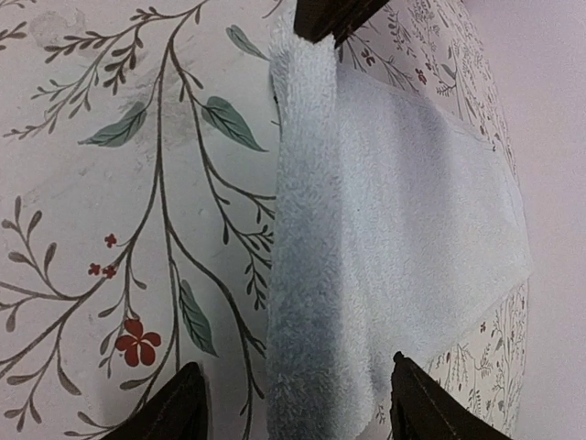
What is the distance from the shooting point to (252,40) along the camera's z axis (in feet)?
0.434

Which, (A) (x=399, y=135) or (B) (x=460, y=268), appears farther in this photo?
(B) (x=460, y=268)

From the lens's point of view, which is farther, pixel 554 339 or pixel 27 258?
pixel 554 339

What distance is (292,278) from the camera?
0.098 m

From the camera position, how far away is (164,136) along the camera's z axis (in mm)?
102

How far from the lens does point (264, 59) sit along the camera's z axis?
5.31 inches

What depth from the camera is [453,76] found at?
302 mm

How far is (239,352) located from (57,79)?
11.8cm

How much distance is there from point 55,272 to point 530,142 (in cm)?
59.5

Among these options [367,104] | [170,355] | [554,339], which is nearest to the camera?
[170,355]

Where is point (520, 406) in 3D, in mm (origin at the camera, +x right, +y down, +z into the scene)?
(361, 302, 344)

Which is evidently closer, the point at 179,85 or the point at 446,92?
the point at 179,85

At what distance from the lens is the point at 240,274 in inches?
4.42

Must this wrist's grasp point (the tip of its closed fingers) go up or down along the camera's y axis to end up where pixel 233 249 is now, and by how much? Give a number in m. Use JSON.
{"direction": "up", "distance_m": 0.041}

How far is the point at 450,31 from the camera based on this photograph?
13.73 inches

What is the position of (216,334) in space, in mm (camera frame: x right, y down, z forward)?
(-28, 41, 103)

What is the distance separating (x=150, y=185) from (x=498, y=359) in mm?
372

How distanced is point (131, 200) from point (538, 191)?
540 mm

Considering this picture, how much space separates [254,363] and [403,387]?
0.188 ft

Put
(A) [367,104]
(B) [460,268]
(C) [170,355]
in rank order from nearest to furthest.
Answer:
(C) [170,355] < (A) [367,104] < (B) [460,268]

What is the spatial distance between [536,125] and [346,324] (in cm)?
51.8

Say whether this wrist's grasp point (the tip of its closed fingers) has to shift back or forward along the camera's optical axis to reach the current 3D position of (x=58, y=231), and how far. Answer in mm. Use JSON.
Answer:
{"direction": "back", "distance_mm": 17}

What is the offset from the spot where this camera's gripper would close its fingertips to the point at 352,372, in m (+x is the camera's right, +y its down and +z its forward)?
(0.023, 0.014, 0.027)

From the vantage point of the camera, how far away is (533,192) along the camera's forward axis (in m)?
0.403

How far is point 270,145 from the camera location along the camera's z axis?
0.425ft

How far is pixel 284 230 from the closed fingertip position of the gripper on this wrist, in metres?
0.049

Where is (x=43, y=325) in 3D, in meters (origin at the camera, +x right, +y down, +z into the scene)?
(-0.075, 0.032, 0.068)
